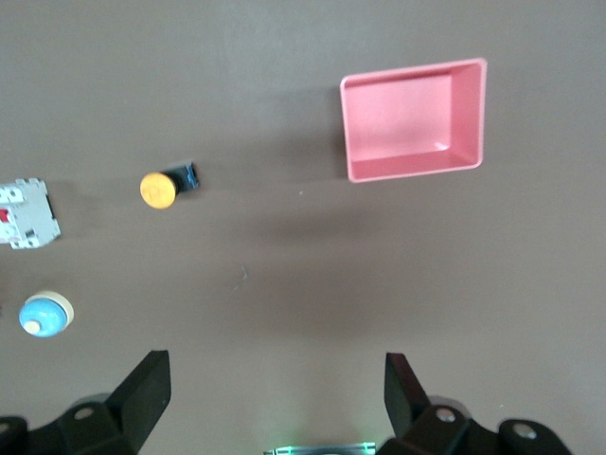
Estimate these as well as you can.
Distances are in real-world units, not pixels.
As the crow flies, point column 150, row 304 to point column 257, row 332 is 16 cm.
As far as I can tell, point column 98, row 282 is 52 cm from the camera.
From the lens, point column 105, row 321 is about 55 cm away.
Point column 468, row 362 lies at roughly 58 cm from the camera.
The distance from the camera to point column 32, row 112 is 44 cm.
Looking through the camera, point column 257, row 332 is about 56 cm away.
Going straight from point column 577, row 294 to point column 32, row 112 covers 77 cm.
